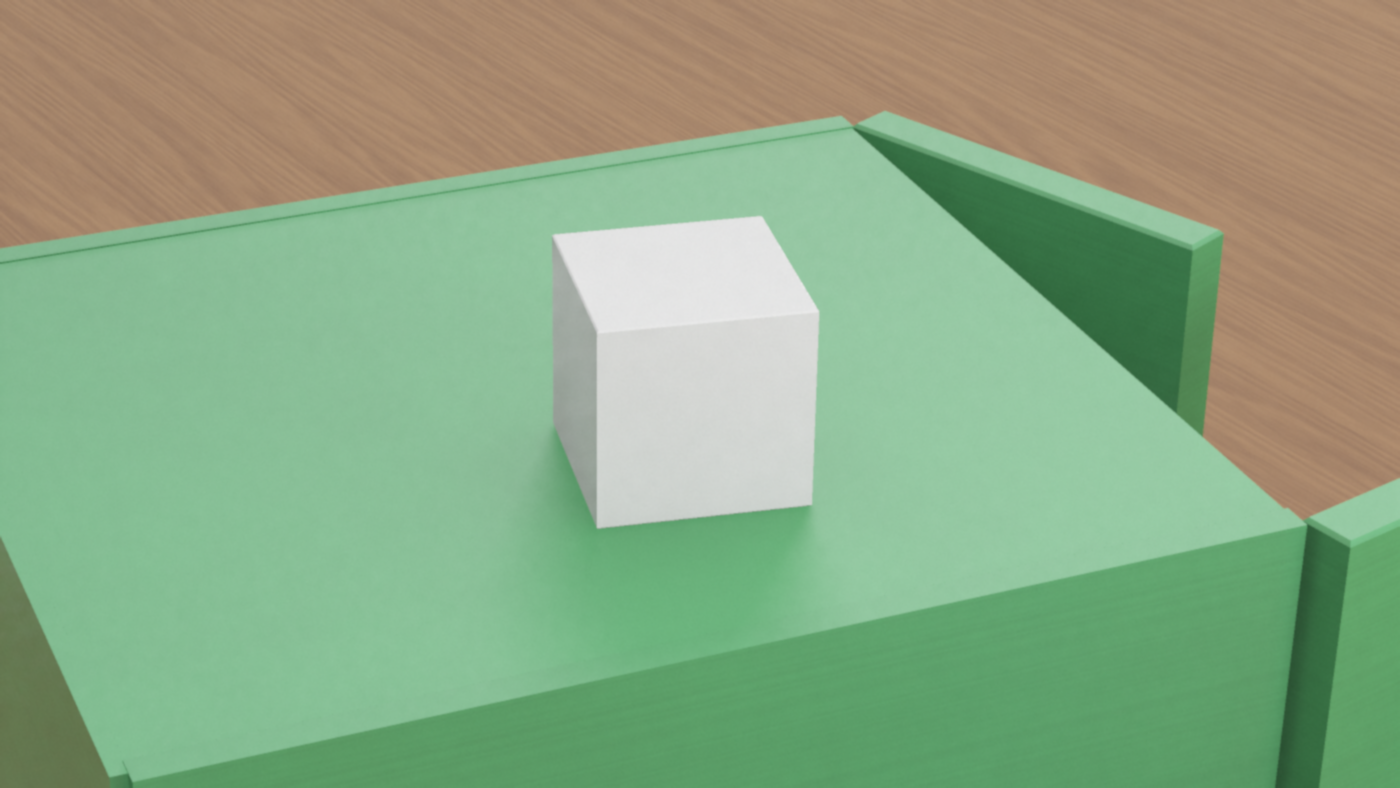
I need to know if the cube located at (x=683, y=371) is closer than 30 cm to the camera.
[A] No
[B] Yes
A

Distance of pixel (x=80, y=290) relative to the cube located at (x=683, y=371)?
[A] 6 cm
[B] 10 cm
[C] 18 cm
C

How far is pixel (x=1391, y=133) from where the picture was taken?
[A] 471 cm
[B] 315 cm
B

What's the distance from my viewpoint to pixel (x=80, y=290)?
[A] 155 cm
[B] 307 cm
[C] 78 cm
C

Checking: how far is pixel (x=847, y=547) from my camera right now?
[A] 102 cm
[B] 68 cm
B

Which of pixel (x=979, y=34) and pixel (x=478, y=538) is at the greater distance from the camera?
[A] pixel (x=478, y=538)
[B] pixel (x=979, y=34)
B

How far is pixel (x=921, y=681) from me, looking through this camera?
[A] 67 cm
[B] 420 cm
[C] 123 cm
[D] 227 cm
A

